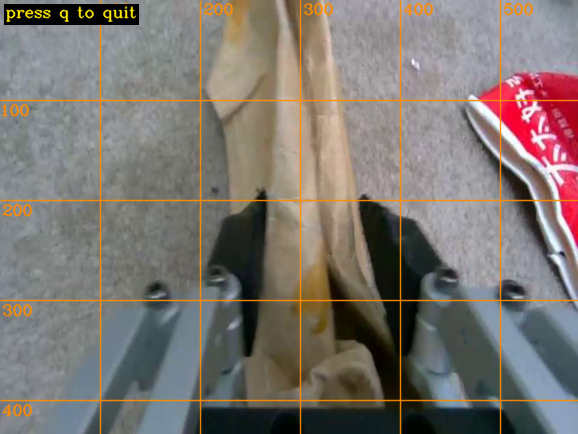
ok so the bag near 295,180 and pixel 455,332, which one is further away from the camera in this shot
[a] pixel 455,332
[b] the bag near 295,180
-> b
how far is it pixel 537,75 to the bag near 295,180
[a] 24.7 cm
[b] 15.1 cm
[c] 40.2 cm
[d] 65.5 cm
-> a
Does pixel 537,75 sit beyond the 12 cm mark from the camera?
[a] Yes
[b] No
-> a
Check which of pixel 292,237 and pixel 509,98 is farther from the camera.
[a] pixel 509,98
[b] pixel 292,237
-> a
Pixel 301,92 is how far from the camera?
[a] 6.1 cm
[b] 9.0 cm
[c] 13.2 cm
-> c
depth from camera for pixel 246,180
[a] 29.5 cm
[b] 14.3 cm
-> b
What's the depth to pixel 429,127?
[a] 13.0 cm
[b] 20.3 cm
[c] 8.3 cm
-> b
